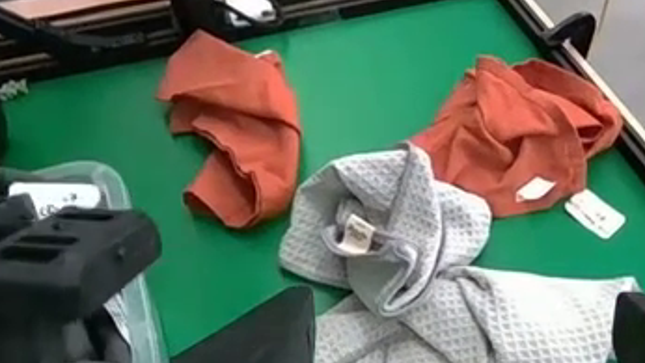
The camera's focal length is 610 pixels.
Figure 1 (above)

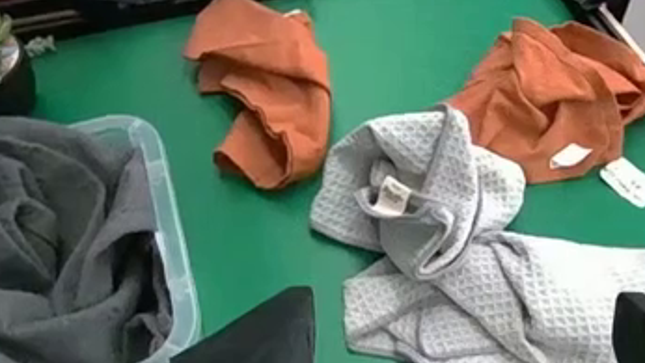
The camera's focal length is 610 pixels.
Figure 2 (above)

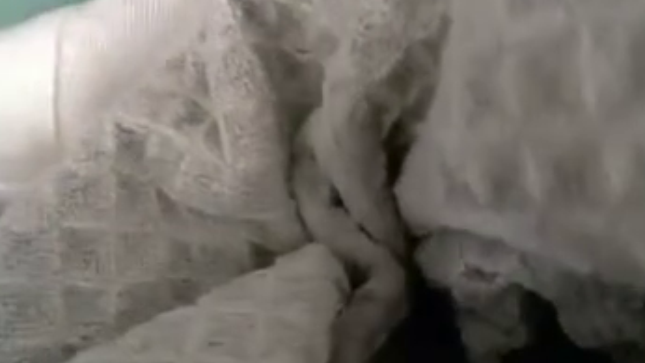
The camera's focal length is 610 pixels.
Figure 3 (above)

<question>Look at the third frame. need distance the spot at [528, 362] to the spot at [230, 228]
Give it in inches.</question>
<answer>2.3 inches</answer>
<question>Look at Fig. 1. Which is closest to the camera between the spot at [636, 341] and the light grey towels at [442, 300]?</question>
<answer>the spot at [636, 341]</answer>
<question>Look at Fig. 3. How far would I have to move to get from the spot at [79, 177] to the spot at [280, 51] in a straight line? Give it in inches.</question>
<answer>1.7 inches</answer>
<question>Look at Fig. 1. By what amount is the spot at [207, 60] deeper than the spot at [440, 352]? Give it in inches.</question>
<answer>8.8 inches</answer>
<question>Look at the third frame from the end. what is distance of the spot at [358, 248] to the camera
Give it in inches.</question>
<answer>17.8 inches</answer>
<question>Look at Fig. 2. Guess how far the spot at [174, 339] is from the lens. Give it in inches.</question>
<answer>12.4 inches</answer>
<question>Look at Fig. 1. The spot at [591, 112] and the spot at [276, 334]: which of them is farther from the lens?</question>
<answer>the spot at [591, 112]</answer>
